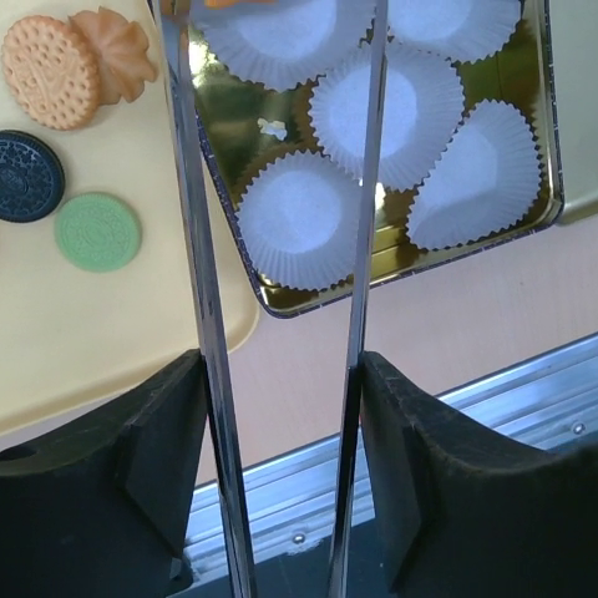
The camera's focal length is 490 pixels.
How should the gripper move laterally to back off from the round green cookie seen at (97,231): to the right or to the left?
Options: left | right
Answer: right
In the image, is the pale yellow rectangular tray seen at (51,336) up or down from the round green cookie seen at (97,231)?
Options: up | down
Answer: down
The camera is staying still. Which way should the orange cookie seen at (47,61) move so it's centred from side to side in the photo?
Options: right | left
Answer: right
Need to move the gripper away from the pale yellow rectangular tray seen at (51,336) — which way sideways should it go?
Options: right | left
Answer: right
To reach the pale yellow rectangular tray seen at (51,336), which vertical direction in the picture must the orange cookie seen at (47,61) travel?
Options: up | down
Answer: down
